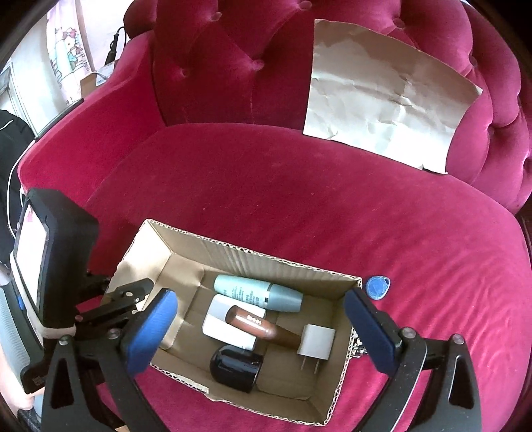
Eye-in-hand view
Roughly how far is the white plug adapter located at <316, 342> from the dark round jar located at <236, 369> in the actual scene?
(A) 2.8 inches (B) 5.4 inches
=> (A) 2.8 inches
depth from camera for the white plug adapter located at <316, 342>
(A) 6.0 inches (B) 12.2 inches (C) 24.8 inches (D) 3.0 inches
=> (A) 6.0 inches
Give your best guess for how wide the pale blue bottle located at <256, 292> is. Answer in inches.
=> 1.0 inches
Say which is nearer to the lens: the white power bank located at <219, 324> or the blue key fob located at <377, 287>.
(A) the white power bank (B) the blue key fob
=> (A) the white power bank
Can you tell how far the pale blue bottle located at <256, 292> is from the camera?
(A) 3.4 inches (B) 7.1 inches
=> (B) 7.1 inches
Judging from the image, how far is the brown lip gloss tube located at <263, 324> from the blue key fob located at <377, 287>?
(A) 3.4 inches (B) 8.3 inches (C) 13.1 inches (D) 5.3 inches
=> (D) 5.3 inches
